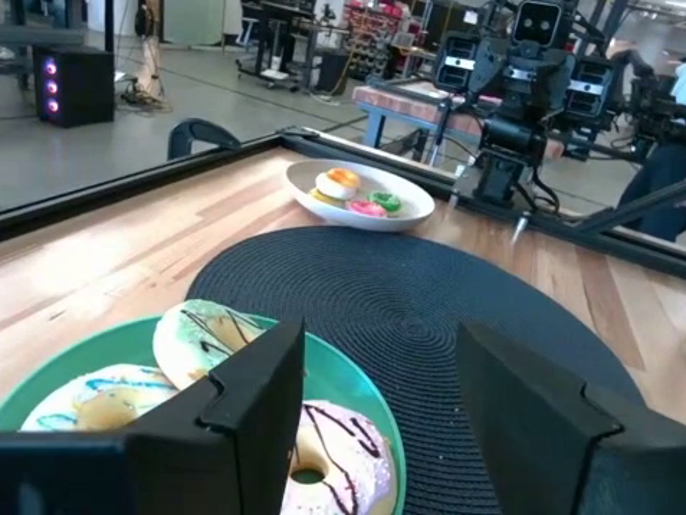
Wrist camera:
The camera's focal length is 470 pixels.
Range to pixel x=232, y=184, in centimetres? 61.5
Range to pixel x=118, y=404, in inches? 8.9
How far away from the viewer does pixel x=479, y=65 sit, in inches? 20.5
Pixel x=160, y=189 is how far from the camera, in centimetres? 55.0
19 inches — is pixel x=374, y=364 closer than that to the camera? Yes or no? yes
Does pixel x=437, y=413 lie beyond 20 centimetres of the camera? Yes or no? yes
